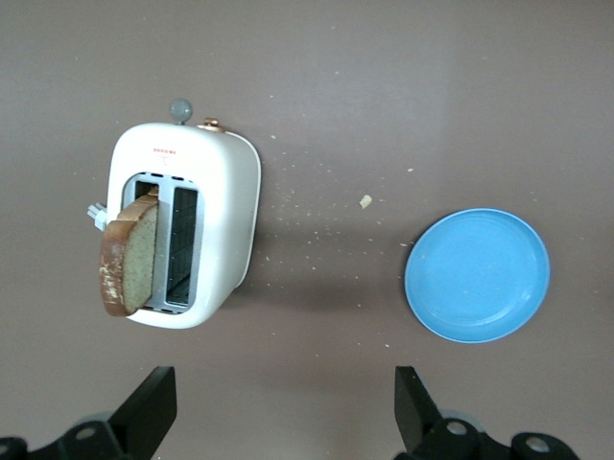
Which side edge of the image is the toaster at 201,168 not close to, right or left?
Right

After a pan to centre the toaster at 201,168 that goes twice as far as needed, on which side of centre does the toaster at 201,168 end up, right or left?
Right

